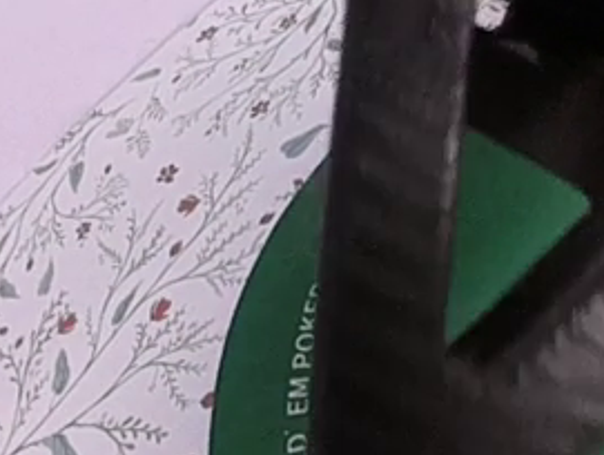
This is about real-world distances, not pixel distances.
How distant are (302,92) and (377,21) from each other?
44.0 centimetres

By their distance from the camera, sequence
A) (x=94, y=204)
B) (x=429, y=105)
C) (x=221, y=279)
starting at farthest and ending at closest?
(x=94, y=204)
(x=221, y=279)
(x=429, y=105)

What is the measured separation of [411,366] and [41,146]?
578 millimetres

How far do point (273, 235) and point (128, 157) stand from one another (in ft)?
0.543

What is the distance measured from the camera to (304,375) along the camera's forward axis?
35.7 cm

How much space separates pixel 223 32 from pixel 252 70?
0.231 ft

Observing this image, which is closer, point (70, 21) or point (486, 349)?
point (486, 349)

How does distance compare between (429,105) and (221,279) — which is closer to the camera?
(429,105)

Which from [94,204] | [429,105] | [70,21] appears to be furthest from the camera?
[70,21]

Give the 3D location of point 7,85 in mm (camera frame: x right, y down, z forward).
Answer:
(-227, -107, 549)

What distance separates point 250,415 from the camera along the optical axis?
0.358m

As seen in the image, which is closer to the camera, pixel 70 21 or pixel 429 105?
pixel 429 105

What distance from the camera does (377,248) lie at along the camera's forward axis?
0.188 feet

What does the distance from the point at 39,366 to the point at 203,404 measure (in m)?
0.136

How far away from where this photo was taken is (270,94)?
1.652 feet

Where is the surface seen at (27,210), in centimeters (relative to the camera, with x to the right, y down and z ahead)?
(-20.9, -1.4, 55.6)

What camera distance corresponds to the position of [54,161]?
1.902 feet

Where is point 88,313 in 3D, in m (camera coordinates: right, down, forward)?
(-0.133, 0.051, 0.457)

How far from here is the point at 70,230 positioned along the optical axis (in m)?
0.515

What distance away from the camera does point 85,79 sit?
0.586 metres

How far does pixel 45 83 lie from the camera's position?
568 millimetres

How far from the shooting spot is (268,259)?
0.413 meters

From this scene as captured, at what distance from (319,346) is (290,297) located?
333mm
